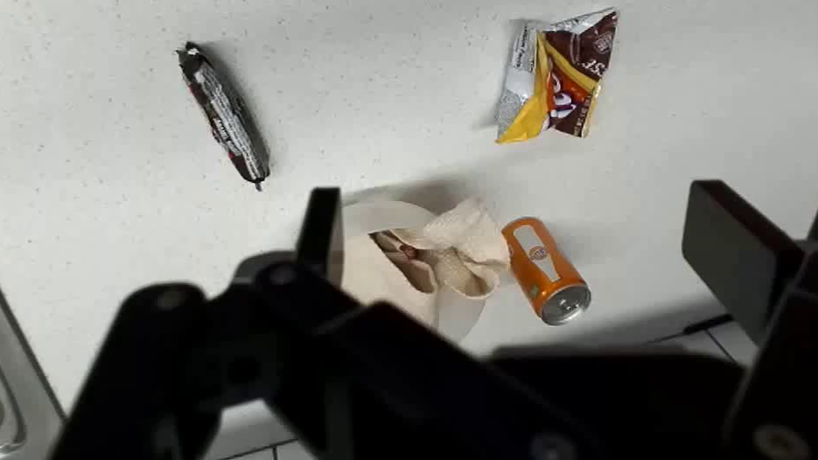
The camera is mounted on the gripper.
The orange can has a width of 2.1 inches.
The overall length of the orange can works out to 4.4 inches.
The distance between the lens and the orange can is 23.7 inches.
